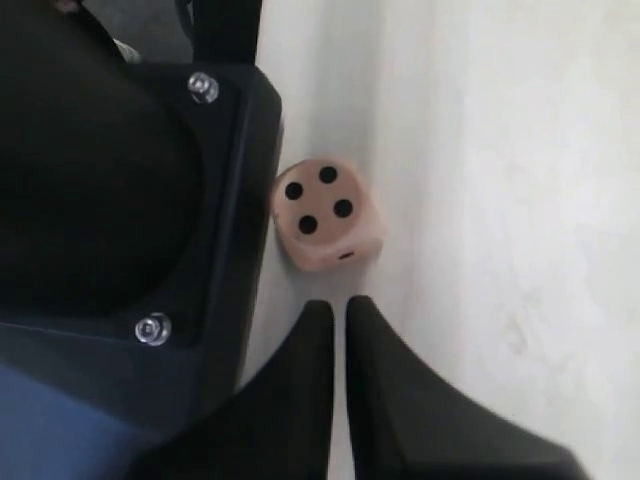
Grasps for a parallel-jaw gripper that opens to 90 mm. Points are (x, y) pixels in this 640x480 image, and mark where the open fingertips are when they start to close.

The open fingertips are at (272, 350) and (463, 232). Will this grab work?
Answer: No

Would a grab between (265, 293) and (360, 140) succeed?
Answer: Yes

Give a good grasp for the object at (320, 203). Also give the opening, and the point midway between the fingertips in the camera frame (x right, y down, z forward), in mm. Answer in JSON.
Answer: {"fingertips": [[265, 250], [406, 189]], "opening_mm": 53, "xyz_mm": [5, 0, 169]}

